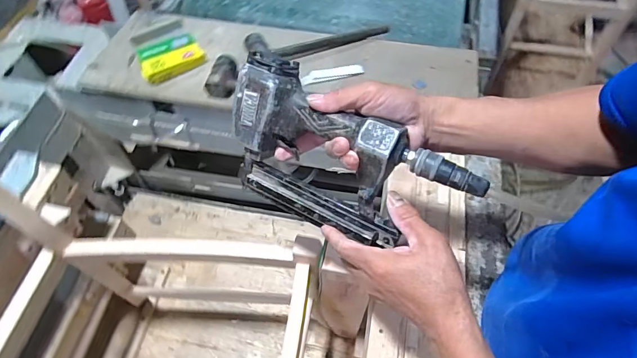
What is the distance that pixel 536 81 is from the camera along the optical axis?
1.750 meters

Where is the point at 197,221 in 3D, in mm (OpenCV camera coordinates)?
(-341, 119, 1137)

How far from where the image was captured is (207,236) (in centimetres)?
110.3

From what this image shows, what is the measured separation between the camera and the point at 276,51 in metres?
0.870

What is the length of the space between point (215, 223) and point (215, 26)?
1.703ft

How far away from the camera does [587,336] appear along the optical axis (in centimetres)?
27.0

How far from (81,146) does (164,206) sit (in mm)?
268

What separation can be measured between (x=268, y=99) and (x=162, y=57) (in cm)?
50.1

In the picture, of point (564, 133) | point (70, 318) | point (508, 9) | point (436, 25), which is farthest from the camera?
point (508, 9)

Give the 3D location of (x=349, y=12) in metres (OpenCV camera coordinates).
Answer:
(0.089, -0.474, 1.150)

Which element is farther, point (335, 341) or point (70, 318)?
point (335, 341)

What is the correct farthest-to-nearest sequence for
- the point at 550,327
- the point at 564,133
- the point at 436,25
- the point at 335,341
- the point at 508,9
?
the point at 508,9 > the point at 436,25 > the point at 335,341 > the point at 564,133 > the point at 550,327

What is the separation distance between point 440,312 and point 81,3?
1.660 m

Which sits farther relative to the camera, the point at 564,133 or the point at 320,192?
the point at 320,192

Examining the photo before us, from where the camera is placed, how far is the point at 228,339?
96.7 centimetres

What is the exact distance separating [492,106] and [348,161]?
16.4 centimetres

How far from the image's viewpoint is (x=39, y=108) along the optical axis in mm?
902

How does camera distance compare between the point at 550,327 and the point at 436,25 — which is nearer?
the point at 550,327

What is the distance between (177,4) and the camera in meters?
1.188

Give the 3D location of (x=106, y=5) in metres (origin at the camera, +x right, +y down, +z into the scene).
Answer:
(-0.798, -0.652, 1.520)

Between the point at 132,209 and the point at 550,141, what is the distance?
1.094 metres

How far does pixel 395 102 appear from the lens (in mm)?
409

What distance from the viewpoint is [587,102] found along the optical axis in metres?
0.393
